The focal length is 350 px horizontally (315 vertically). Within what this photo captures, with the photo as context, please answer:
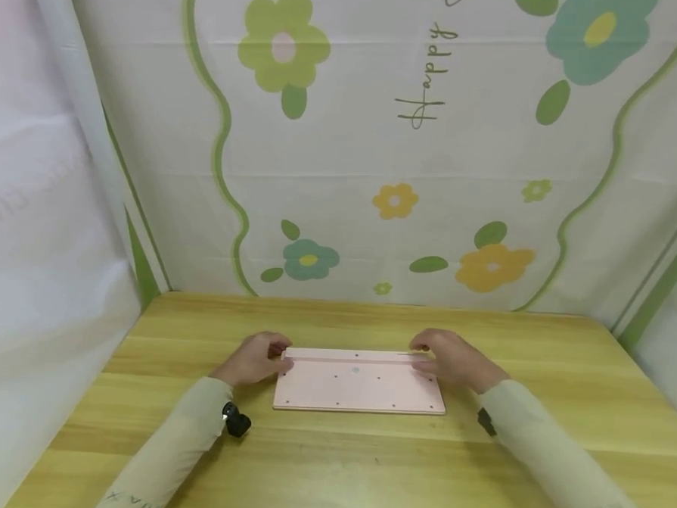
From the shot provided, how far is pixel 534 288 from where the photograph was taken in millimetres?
779

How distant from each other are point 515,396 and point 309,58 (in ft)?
1.852

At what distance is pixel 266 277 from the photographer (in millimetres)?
774

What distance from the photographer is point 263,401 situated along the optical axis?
1.922ft

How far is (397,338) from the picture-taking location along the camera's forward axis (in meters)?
0.784

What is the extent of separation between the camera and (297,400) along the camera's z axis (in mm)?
587

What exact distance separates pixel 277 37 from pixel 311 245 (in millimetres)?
393

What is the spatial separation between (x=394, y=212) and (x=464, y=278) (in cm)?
24.4

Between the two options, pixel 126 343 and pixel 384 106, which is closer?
pixel 384 106

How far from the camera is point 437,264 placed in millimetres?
741

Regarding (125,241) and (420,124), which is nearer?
(420,124)

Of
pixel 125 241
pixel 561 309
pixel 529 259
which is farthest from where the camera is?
pixel 561 309

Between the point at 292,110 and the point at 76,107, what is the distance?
1.063 ft

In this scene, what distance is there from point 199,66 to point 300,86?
5.90 inches

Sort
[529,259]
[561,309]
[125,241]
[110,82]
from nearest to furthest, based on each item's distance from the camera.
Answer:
1. [110,82]
2. [125,241]
3. [529,259]
4. [561,309]

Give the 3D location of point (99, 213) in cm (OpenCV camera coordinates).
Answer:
(-40.0, -7.5, 57.0)

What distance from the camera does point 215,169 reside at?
60.8 cm

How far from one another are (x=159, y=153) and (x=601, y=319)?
984mm

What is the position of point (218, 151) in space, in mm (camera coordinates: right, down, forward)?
(-205, -193, 586)

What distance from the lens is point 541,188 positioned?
2.021 ft

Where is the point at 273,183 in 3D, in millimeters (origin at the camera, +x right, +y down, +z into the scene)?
(-117, -140, 624)

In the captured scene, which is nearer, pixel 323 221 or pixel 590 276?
pixel 323 221

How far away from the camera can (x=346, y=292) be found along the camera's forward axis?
804 mm
